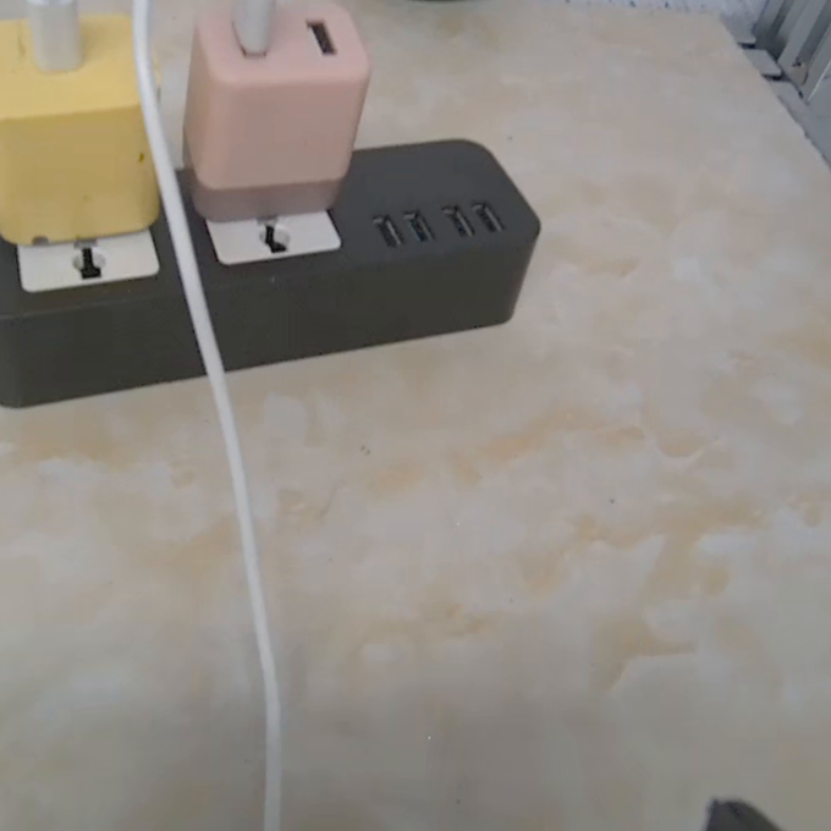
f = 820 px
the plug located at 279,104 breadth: 41 mm
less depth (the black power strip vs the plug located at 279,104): the plug
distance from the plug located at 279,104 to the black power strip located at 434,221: 55 mm
